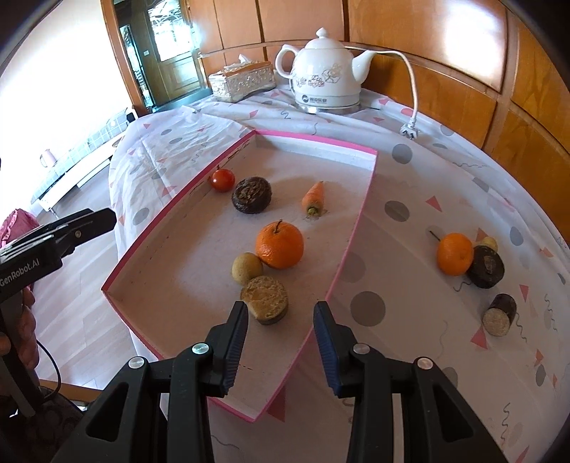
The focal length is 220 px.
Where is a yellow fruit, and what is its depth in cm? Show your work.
Position in the image: (246, 267)
Endpoints: (232, 276), (259, 259)
Size in the image = sqrt((259 - 232)^2 + (276 - 259)^2) = 32 px
Real size: about 2.6 cm
Distance from the camera = focal length * real size / size in the image = 220 * 2.6 / 32 = 17.9 cm
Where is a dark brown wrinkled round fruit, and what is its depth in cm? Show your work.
Position in the image: (252, 193)
Endpoints: (232, 195), (271, 195)
Size in the image = 271 - 232 = 39 px
Real size: about 4.1 cm
Distance from the camera = focal length * real size / size in the image = 220 * 4.1 / 39 = 23.1 cm
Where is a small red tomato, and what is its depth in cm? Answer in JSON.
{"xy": [222, 179], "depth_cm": 24.4}
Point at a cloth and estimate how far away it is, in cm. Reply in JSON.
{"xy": [436, 182], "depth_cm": 23.9}
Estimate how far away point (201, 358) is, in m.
0.070
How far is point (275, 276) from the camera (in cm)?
18.6
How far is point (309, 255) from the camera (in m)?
0.195
